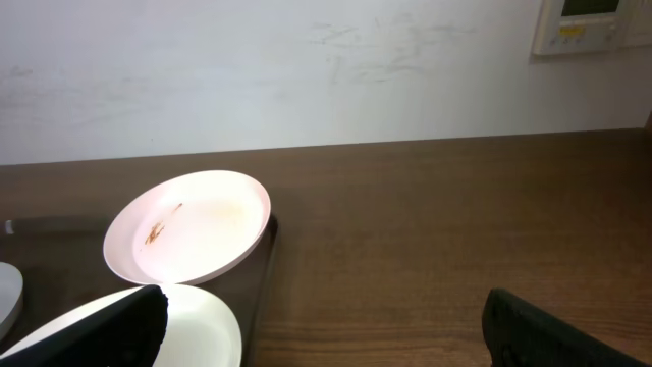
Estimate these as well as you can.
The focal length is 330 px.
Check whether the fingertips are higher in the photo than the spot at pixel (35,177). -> no
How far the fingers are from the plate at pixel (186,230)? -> 347mm
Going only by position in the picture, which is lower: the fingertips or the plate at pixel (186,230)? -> the fingertips
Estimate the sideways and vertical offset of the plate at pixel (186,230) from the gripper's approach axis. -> left by 167mm and down by 148mm
